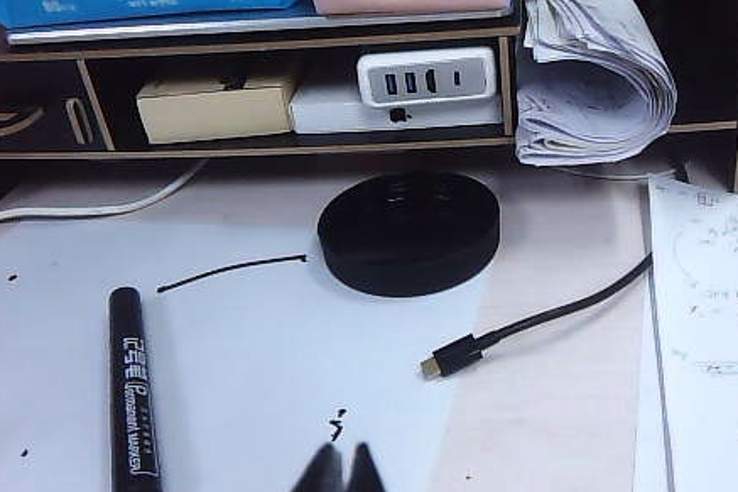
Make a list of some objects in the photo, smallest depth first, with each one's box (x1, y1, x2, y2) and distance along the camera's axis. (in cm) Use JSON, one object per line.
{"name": "black USB cable", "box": [421, 254, 652, 379], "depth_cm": 33.3}
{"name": "black round disc", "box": [317, 172, 500, 298], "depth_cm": 41.5}
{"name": "white power strip", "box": [356, 46, 497, 108], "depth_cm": 42.7}
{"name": "beige small box", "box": [137, 54, 299, 144], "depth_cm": 45.4}

